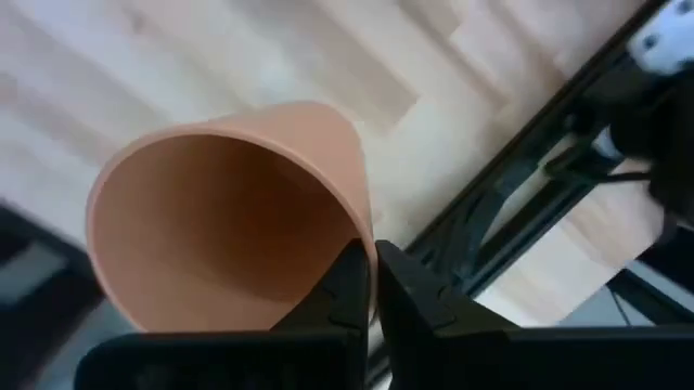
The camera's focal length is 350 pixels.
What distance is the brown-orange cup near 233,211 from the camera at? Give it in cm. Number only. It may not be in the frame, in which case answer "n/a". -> 16.8
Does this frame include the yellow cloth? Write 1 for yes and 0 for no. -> 0
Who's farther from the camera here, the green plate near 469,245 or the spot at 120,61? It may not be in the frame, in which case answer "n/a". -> n/a
